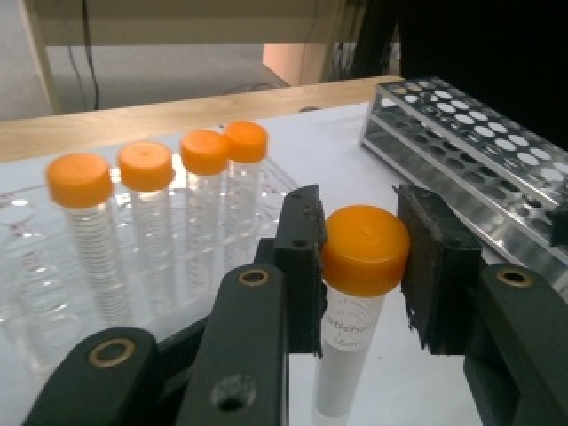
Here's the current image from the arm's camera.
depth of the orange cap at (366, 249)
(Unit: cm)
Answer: 9.3 centimeters
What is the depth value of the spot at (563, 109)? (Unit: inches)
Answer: 36.6 inches
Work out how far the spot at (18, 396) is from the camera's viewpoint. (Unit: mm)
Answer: 200 millimeters
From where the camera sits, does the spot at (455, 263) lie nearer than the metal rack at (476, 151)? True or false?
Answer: True
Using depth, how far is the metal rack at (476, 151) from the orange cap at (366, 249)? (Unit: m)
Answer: 0.266 meters
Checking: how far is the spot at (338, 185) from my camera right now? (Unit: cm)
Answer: 36.9 centimeters
